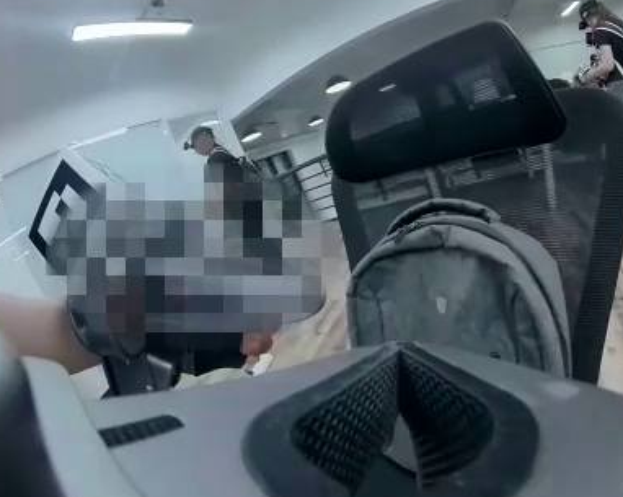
<question>Camera distance of the backrest at [599, 194], in millimetres? No need to be exact.</question>
<answer>The distance between the lens and the backrest at [599, 194] is 158 mm.</answer>
<question>Looking at this photo, would you say the surface at [371, 183] is nearer to the camera than the surface at [467, 49]?</question>
<answer>no</answer>
<question>Need depth of the surface at [419, 253] from the camera. In millimetres, please. No need to be exact.</question>
<answer>The range from the camera to the surface at [419, 253] is 285 mm.</answer>
<question>distance from camera to the surface at [552, 21], in millimetres? No need to be exact.</question>
<answer>Along the camera's viewing axis, the surface at [552, 21] is 2324 mm out.</answer>
